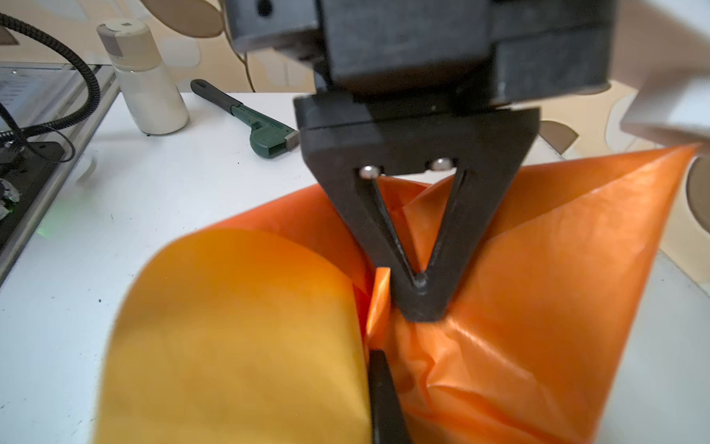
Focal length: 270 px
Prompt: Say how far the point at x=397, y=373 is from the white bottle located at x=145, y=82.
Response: Just about 409mm.

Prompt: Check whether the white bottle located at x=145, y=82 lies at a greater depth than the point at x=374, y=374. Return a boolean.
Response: true

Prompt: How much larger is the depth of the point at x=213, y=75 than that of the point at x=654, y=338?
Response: Around 241mm deeper.

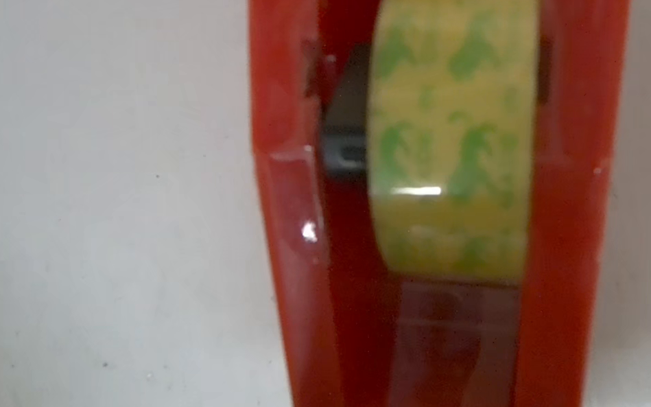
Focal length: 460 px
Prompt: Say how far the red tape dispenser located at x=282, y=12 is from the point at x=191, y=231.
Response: Just about 101mm.

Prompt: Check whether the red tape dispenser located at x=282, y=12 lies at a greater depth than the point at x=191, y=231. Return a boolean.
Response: false

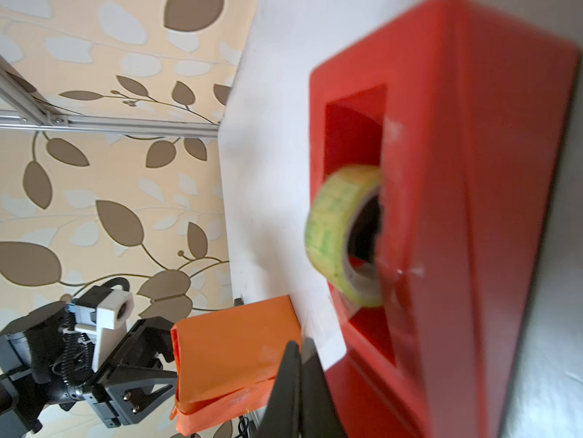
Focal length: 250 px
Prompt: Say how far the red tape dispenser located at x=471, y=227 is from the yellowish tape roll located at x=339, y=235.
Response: Just about 36mm.

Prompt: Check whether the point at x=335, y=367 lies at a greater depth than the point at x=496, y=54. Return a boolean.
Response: true

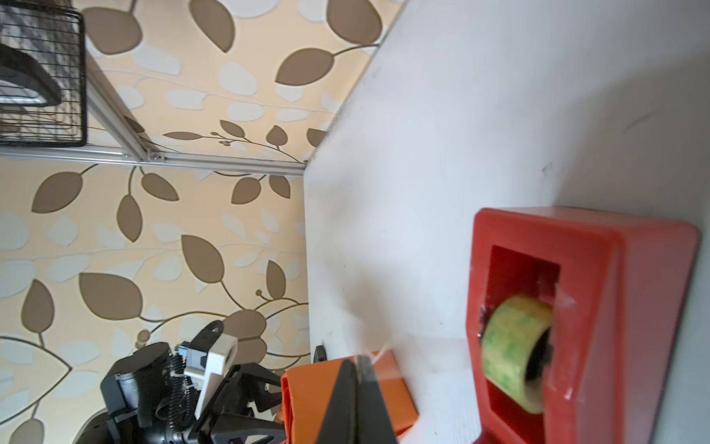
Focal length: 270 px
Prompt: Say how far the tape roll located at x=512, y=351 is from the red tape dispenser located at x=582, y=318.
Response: Just about 30mm.

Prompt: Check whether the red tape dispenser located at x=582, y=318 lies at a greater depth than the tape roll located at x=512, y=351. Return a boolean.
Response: false

